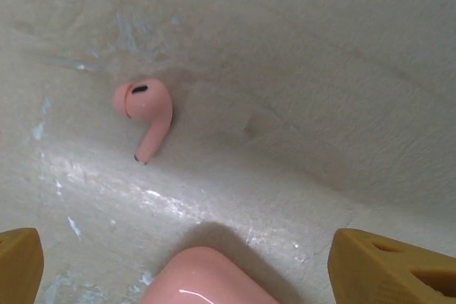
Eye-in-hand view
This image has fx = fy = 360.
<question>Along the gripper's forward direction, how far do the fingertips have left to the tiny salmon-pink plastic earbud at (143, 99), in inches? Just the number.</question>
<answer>1.8</answer>
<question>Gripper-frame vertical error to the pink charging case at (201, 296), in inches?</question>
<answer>1.6 down</answer>
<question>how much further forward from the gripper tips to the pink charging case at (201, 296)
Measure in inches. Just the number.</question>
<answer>0.6</answer>
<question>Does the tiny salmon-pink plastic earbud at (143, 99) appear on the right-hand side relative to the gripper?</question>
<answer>No</answer>
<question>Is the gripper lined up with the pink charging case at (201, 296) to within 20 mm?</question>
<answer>No</answer>
